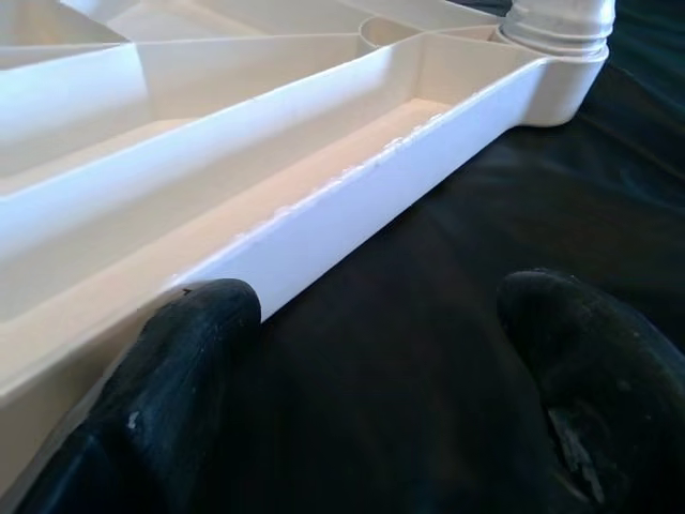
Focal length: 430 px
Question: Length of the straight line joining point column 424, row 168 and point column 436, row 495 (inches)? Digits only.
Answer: 4.1

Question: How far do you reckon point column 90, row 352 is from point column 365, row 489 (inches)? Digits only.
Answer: 2.5

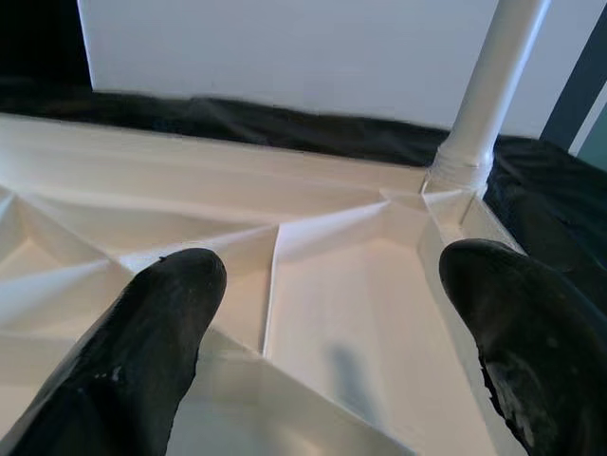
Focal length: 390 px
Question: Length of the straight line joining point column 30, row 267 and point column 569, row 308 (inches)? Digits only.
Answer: 9.5

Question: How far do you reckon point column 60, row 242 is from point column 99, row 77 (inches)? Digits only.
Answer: 19.5

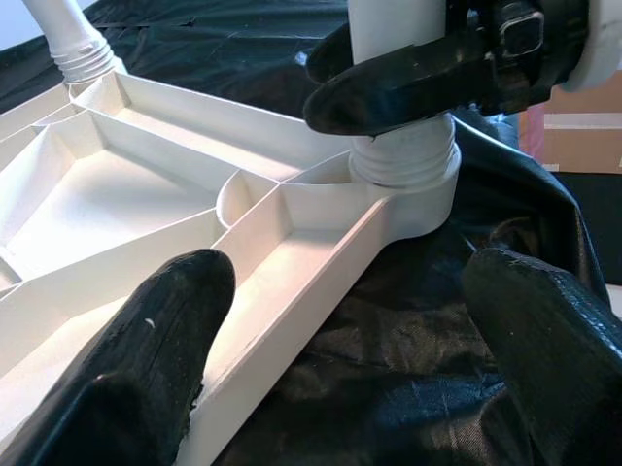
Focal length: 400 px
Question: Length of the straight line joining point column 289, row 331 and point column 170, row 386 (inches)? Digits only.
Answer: 2.9

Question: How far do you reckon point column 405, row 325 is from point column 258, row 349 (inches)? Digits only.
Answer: 2.4

